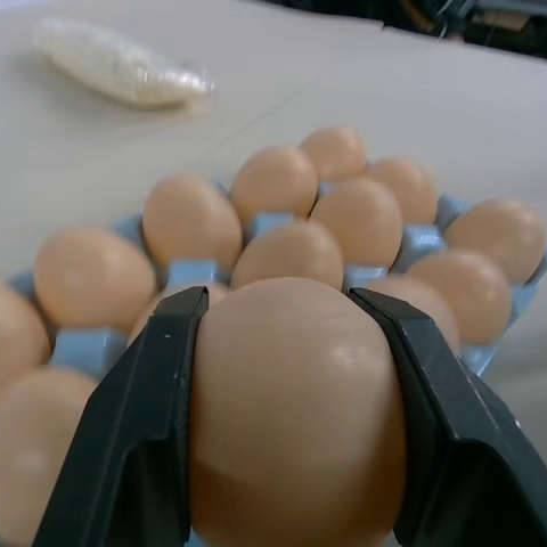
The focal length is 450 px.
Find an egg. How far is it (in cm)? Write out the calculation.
Pixel: (299, 450)
Edges: (192, 412), (402, 412)
Size in pixels = 402 − 192 = 210 px
Real size ≈ 3.2 cm
Depth = focal length × real size / size in pixels = 450 × 3.2 / 210 = 6.9 cm
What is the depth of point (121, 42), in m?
0.37
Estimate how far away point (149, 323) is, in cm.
8.1
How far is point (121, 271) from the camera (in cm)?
15.9
